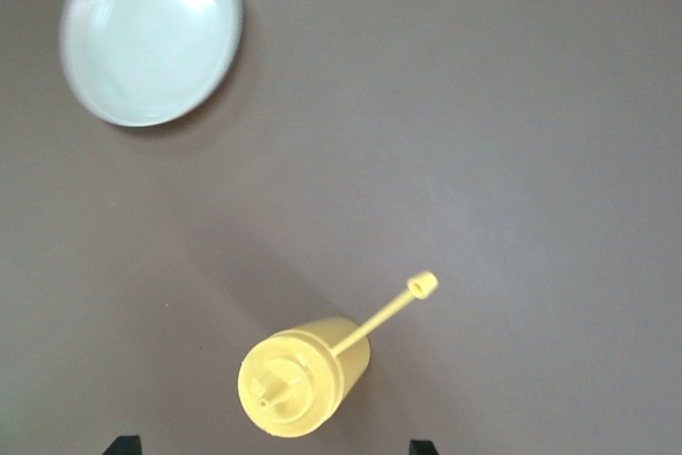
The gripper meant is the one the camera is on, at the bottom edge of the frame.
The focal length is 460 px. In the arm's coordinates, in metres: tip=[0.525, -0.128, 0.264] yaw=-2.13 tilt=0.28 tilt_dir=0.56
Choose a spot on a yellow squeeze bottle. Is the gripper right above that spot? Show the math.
Yellow squeeze bottle: pixel (302, 369)
Spot straight below the gripper: (335, 384)
Error right in the picture ≈ -0.017 m
Error up in the picture ≈ 0.010 m
Picture right, in the arm's axes = (cos(yaw), sin(yaw)) = (cos(-2.13), sin(-2.13)) = (-0.531, -0.848)
Picture up, in the arm's axes = (-sin(yaw), cos(yaw)) = (0.848, -0.531)
Move = error right · picture right + error up · picture up = -0.017 · (-0.531, -0.848) + 0.010 · (0.848, -0.531) = (0.018, 0.009) m
New position = tip + move = (0.525, -0.128) + (0.018, 0.009) = (0.543, -0.119) m
Distance to move = √(0.018² + 0.009²) = 0.02012 m
Lined up (within 0.02 m)? 0.02012 ≥ 0.02, so no
